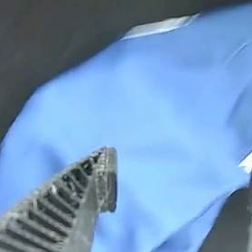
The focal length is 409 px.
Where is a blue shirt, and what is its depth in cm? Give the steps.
Position in the image: (203, 102)
Endpoints: (107, 47), (241, 186)
Span in the image = √((241 − 107)² + (186 − 47)²) = 193 px
Physical span ≈ 13.9 cm
Distance = focal length × physical span / span in the image = 409 × 13.9 / 193 = 29.5 cm
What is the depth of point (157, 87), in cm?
29.7
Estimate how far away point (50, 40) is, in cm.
33.5
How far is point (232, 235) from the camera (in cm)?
30.9
